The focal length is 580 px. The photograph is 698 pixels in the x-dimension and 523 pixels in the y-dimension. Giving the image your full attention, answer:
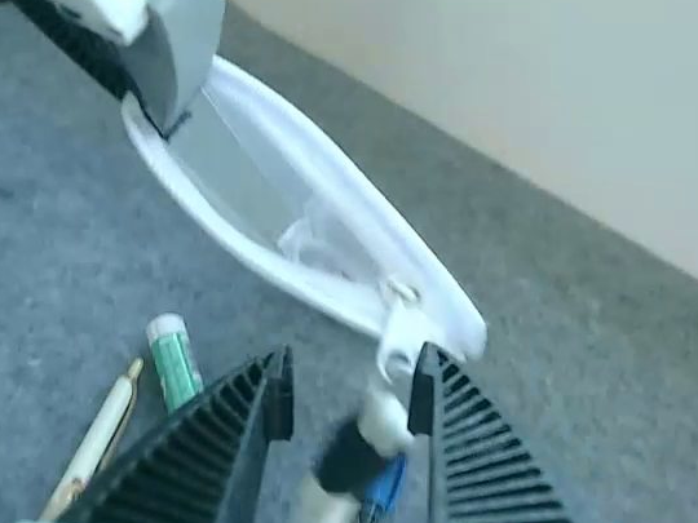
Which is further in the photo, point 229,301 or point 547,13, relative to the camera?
point 547,13

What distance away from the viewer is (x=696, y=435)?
1.095 ft

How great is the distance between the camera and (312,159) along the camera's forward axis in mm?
169

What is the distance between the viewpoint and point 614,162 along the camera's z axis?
0.444 m

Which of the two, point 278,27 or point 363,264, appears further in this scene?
point 278,27

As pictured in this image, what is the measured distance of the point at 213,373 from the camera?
0.305m

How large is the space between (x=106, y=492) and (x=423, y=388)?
59 mm

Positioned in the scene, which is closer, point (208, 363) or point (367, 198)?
point (367, 198)

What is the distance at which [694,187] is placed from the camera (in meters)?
0.416

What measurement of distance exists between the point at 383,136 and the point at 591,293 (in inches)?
8.48

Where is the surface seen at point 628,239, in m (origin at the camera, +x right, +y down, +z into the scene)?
(0.219, -0.017, 0.462)

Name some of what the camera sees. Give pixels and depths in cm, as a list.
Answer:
- pale wall [530,70]: 45.3 cm

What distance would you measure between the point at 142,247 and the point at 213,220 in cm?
20.9

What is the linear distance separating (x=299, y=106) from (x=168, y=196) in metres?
0.171

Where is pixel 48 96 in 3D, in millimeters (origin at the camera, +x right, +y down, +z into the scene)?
(-239, -132, 459)

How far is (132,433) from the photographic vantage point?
274 millimetres

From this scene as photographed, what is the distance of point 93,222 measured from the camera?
36.8cm

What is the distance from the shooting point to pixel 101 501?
0.080 meters
